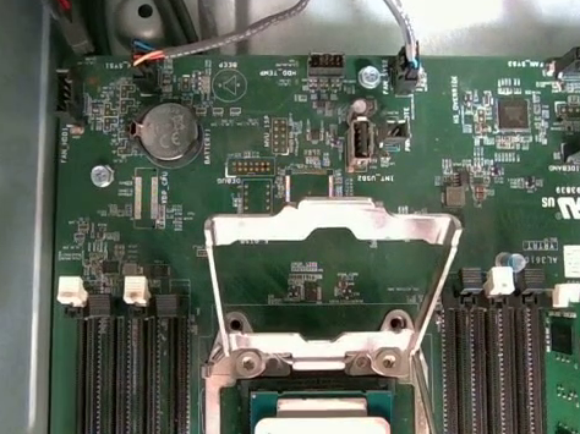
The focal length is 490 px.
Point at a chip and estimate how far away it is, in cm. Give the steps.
Location: (512, 109)
Edge pixels: (513, 98), (513, 130)
Apparent size = 130 - 98 = 32 px
Actual size: about 1.2 cm
Distance from the camera = focal length * actual size / apparent size = 490 * 1.2 / 32 = 18.4 cm
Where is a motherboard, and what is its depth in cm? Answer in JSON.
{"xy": [552, 335], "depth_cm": 15.7}
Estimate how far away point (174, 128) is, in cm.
16.4
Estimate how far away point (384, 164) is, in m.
0.171
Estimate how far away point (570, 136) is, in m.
0.173
